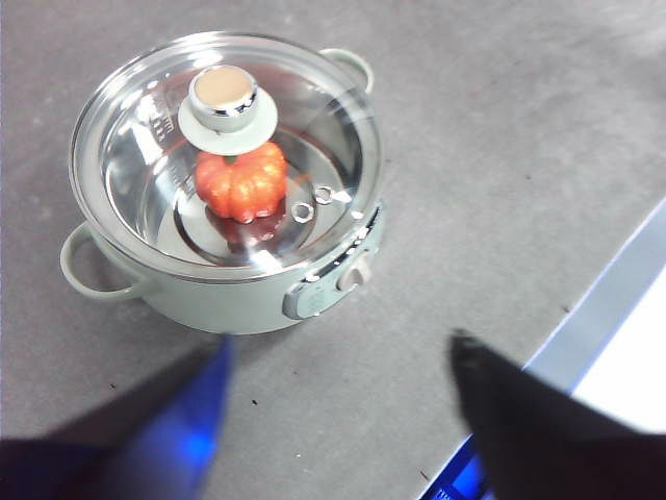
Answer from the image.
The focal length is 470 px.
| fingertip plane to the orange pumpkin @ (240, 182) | 28.1 cm |
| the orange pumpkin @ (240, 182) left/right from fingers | left 8.5 cm |
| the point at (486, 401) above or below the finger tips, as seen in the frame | below |
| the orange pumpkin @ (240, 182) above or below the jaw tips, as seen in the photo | above |
